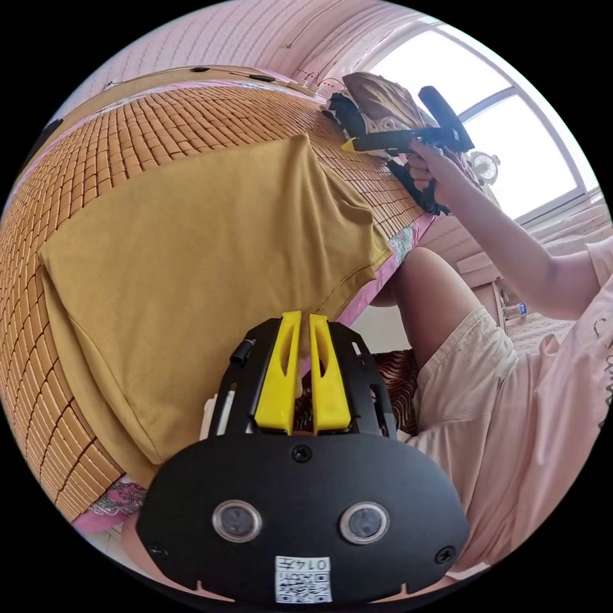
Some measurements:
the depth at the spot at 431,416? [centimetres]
21.5 cm.
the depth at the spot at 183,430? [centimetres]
10.6 cm.
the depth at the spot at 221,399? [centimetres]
6.6 cm.
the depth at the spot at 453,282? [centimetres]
30.8 cm.
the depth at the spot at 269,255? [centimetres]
18.5 cm.
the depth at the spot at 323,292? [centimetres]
20.8 cm.
